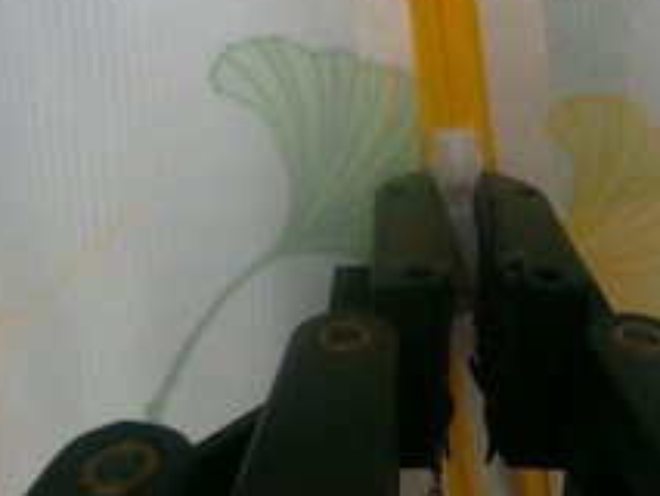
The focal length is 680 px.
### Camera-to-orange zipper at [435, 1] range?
10.0 cm

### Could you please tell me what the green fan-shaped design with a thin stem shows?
A ginkgo leaf

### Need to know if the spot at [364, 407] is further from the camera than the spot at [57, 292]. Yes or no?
no

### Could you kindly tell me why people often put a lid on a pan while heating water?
A lid keeps heat and steam in, so the water boils sooner.

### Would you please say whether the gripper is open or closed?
The gripper is nearly closed, with its fingertips around a small pale piece.

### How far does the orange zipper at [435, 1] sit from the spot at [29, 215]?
8.0 cm

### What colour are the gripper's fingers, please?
The gripper's fingers are black.

